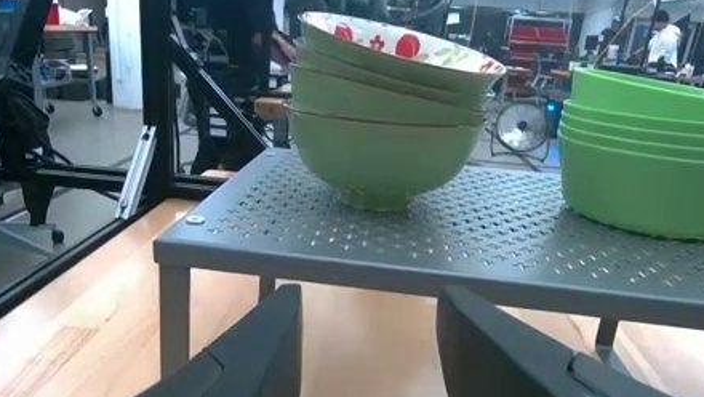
Given the surface at column 463, row 88 and the surface at column 12, row 21, the farther one from the lens is the surface at column 12, row 21.
The vector from the surface at column 647, row 122 to the surface at column 12, row 21 has a length of 877 mm.
Ranking the surface at column 647, row 122 and the surface at column 554, row 18 by depth, the farther comes out as the surface at column 554, row 18.
